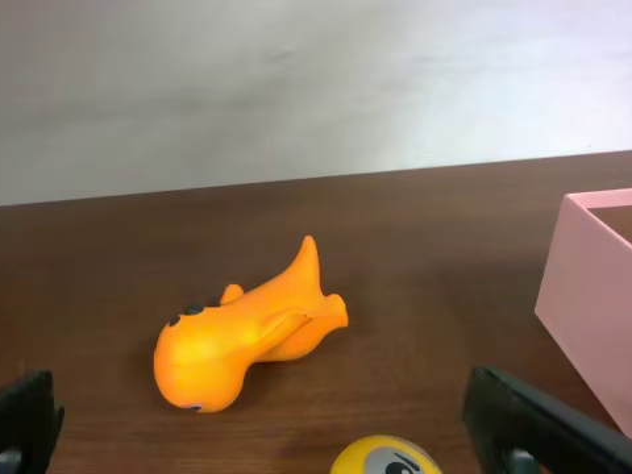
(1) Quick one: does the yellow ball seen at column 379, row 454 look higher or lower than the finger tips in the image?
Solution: Lower
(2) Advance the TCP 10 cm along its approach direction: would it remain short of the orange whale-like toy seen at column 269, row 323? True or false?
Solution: True
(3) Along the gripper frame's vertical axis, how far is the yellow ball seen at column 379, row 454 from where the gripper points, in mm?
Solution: Down 102 mm
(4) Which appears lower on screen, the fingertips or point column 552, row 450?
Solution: Point column 552, row 450
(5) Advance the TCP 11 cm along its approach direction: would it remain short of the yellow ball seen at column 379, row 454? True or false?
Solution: False
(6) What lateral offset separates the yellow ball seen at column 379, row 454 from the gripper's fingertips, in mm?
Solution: Right 52 mm
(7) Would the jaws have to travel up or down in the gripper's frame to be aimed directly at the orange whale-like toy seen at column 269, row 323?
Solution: Down
